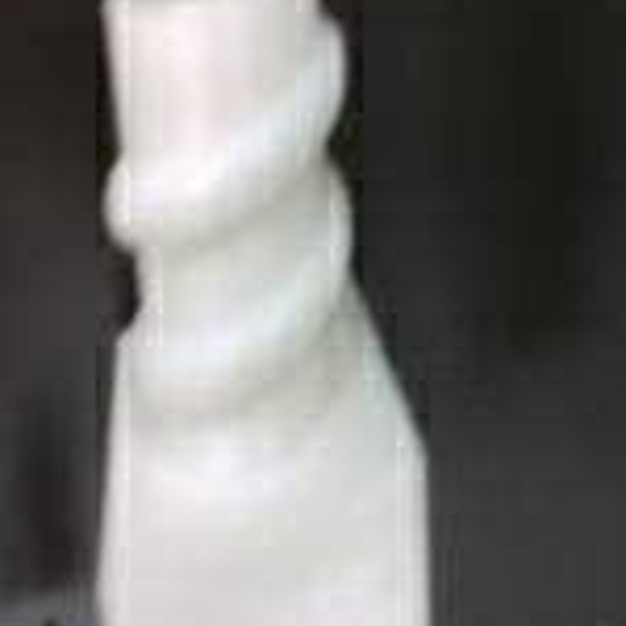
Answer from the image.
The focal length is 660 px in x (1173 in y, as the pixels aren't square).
The point at column 102, row 47 has a depth from the camera of 78 millimeters.
Along the camera's viewing axis, the point at column 431, row 335 is 96 millimeters out.
The point at column 603, row 185 appears at a camera distance of 97 millimeters.
As the crow flies, the point at column 431, row 335 to the point at column 335, row 377 is 30 millimeters.
When the point at column 523, row 586 and the point at column 177, row 315 are compared by camera distance, the farther is the point at column 523, row 586.
